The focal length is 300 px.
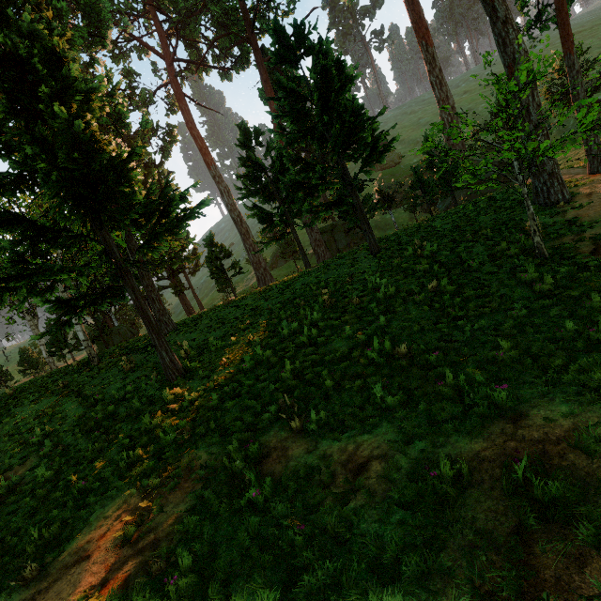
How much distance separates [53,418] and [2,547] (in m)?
6.15

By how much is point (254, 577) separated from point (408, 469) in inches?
90.9

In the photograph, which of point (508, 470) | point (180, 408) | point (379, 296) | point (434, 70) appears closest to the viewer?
point (508, 470)

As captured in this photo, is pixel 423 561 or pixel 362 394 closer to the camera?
pixel 423 561

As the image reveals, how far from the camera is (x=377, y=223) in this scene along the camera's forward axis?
38.8m

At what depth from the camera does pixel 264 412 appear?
6992mm

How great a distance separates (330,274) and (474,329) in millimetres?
8964

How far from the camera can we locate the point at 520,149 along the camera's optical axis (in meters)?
7.58

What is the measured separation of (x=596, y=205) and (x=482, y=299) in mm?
7562

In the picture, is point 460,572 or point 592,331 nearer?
point 460,572

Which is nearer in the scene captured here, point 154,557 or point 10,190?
point 154,557

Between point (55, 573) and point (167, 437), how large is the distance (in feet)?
8.86

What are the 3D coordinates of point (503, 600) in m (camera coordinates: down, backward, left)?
(2.41, -2.42, -1.63)

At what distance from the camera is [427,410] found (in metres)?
5.13

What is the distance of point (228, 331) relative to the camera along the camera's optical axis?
47.3 feet

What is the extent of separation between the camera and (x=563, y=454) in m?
3.45

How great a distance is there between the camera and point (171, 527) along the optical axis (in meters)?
4.94

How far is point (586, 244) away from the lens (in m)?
8.71

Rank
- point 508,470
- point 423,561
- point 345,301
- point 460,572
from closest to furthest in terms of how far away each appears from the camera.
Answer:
point 460,572 < point 423,561 < point 508,470 < point 345,301

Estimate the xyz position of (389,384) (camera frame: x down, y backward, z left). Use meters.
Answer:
(1.80, -6.44, -1.90)

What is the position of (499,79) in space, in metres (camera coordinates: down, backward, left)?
(-5.79, -7.86, -5.20)

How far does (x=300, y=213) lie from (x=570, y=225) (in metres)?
16.7

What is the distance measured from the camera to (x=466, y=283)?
917 centimetres
